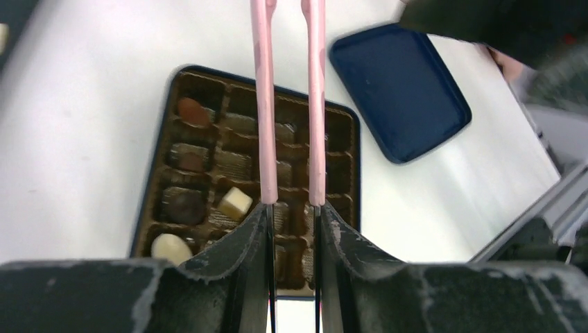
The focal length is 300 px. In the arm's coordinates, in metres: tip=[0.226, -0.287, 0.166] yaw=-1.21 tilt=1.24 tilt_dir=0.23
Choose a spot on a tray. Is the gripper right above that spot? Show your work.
Tray: at (221, 141)
Spot straight below the gripper: (294, 205)
Gap right in the image ≈ -0.026 m
Gap up in the image ≈ 0.078 m
Image right, in the arm's axes = (cos(yaw), sin(yaw)) = (cos(-1.21), sin(-1.21)) = (0.353, -0.936)
Image up, in the arm's axes = (-sin(yaw), cos(yaw)) = (0.936, 0.353)
Move = gap right * image right + gap up * image up = -0.026 * (0.353, -0.936) + 0.078 * (0.936, 0.353) = (0.064, 0.052) m
New position = tip + move = (0.226, -0.287) + (0.064, 0.052) = (0.290, -0.235) m
Length of the move = sqrt(0.064^2 + 0.052^2) = 0.082 m
Lined up (within 0.02 m)? 0.082 >= 0.02, so no
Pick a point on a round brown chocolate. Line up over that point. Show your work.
Round brown chocolate: at (186, 207)
Spot straight below the gripper: (294, 205)
Gap right in the image ≈ -0.048 m
Gap up in the image ≈ 0.020 m
Image right, in the arm's axes = (cos(yaw), sin(yaw)) = (cos(-1.21), sin(-1.21)) = (0.353, -0.936)
Image up, in the arm's axes = (-sin(yaw), cos(yaw)) = (0.936, 0.353)
Move = gap right * image right + gap up * image up = -0.048 * (0.353, -0.936) + 0.020 * (0.936, 0.353) = (0.002, 0.052) m
New position = tip + move = (0.226, -0.287) + (0.002, 0.052) = (0.228, -0.235) m
Length of the move = sqrt(0.002^2 + 0.052^2) = 0.052 m
Lined up before moving (within 0.02 m)? 0.052 >= 0.02, so no
